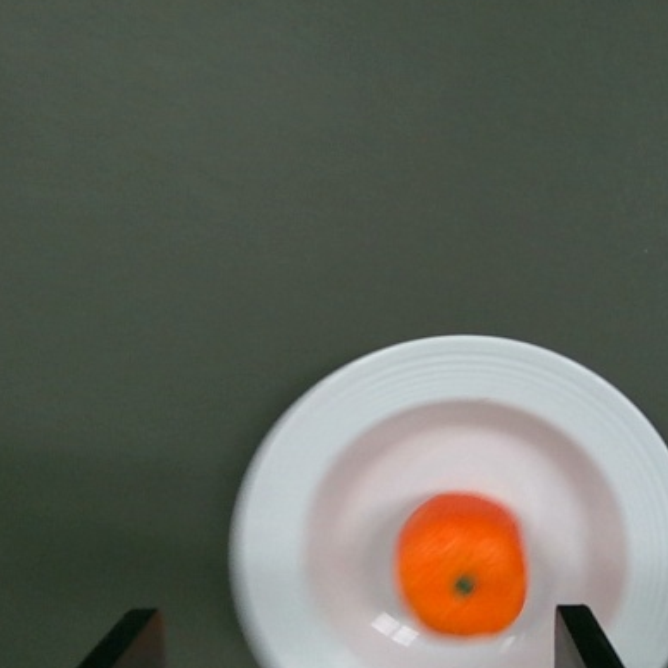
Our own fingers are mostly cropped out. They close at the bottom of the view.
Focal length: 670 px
Say which of the orange at pixel x=458, y=550 and the plate at pixel x=505, y=420 is closer to the gripper's fingertips.
Answer:
the orange
